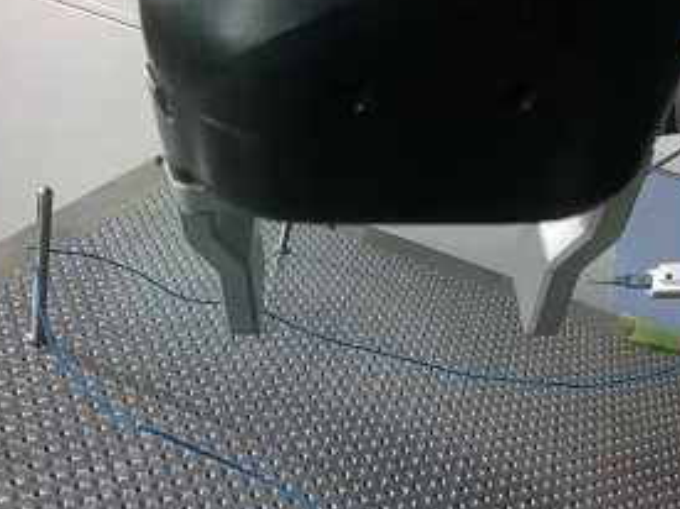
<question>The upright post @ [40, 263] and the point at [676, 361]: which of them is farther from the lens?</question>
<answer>The point at [676, 361]</answer>
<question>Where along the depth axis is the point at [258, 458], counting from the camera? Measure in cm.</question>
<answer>Around 63.2 cm</answer>
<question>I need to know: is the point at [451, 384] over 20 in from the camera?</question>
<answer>Yes</answer>
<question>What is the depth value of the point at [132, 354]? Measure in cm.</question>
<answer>Around 70.7 cm</answer>
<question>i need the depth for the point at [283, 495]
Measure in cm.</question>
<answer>Around 60.3 cm</answer>
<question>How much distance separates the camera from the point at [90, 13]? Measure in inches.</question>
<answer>Around 62.2 in</answer>
